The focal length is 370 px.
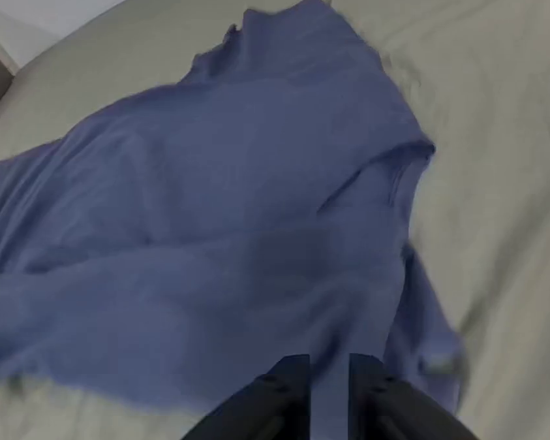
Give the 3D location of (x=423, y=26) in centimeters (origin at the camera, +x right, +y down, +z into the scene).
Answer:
(15.7, -21.3, 34.7)

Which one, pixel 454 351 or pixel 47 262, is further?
pixel 47 262

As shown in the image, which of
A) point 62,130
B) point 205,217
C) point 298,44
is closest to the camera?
point 205,217

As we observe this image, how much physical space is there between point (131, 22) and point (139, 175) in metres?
0.57

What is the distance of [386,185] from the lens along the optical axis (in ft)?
0.83

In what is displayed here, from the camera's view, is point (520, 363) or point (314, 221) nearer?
point (520, 363)

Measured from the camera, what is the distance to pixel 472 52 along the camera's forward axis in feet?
0.98

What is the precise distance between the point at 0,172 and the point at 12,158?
0.03m

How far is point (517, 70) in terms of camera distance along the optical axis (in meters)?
0.27

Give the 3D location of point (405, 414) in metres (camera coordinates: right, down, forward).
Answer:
(0.027, 0.043, 0.070)

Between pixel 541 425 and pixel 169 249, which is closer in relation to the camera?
pixel 541 425

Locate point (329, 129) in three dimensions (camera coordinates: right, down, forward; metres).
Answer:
(0.044, -0.075, 0.297)

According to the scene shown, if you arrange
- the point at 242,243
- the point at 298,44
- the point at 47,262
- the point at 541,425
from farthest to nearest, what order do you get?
the point at 298,44, the point at 47,262, the point at 242,243, the point at 541,425

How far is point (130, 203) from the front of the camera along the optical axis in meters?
0.34

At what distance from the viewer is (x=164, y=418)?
22.2 cm

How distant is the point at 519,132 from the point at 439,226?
106 millimetres

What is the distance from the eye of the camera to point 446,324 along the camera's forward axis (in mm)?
188

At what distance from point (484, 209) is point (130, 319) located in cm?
26.1

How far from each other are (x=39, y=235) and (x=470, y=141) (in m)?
0.45

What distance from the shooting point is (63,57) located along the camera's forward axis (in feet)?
2.68

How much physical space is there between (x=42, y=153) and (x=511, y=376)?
0.60 m

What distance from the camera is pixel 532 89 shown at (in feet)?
0.83

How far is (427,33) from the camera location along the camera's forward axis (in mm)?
337
